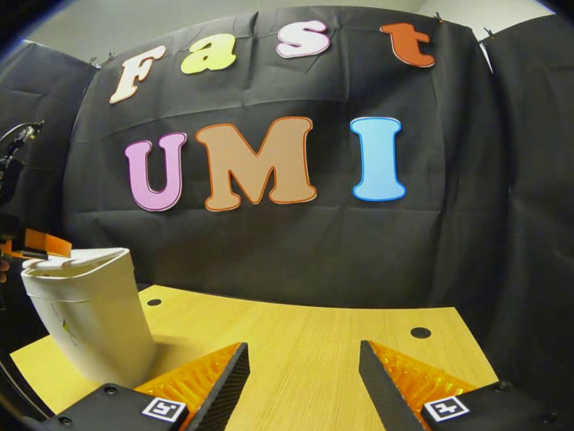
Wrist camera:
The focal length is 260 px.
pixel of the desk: <308, 386>
